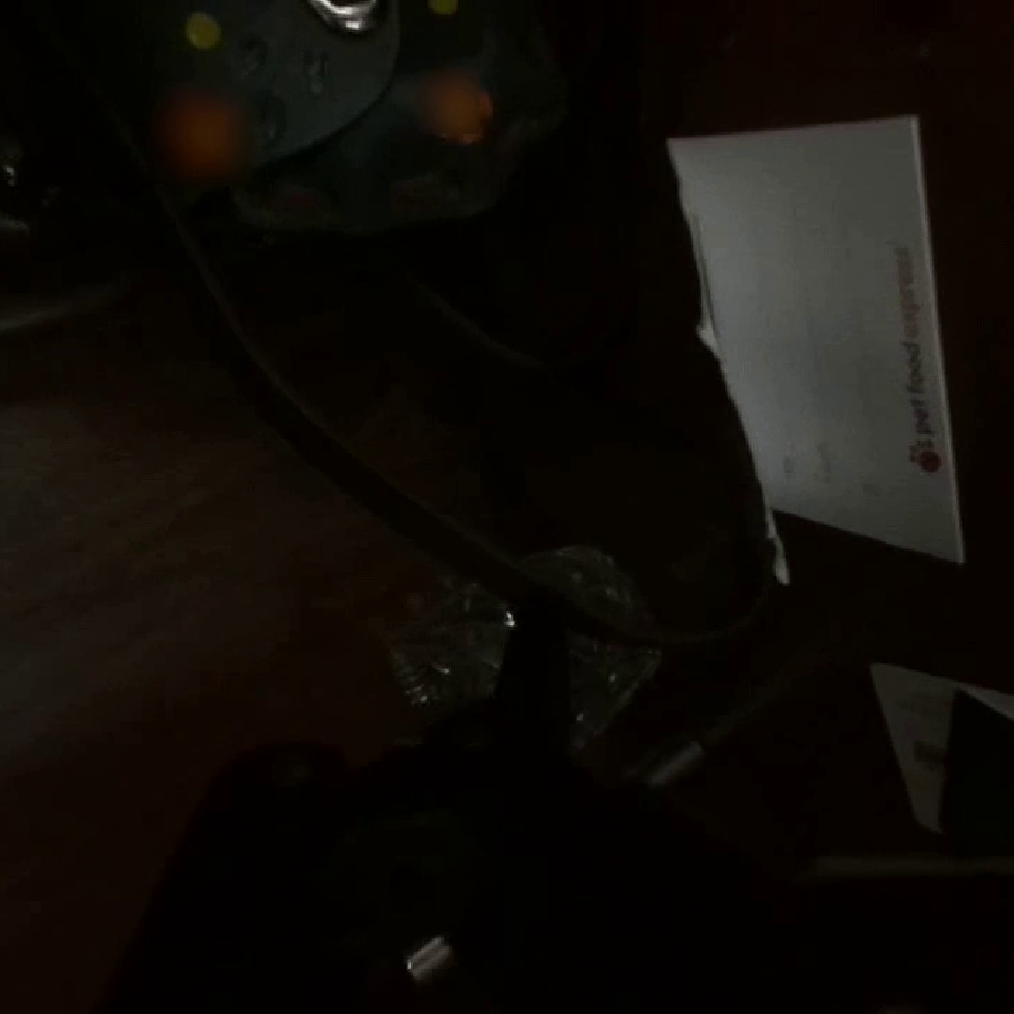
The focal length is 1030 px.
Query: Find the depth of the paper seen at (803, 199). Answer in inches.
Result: 8.1
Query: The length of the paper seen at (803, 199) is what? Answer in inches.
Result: 3.5
